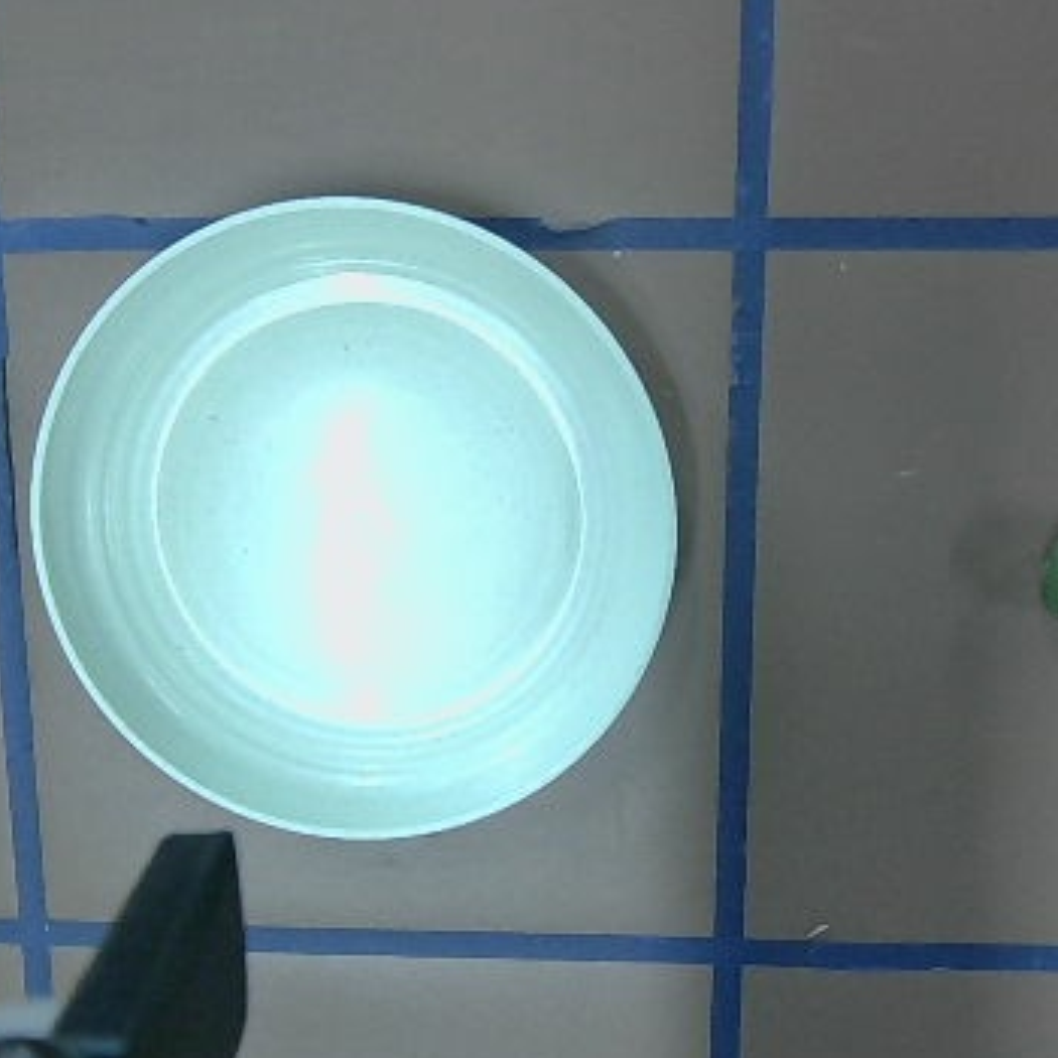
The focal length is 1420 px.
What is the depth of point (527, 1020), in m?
0.479
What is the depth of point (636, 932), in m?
0.470
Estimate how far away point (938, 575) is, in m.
0.441
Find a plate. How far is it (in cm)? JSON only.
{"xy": [355, 512], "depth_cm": 44.2}
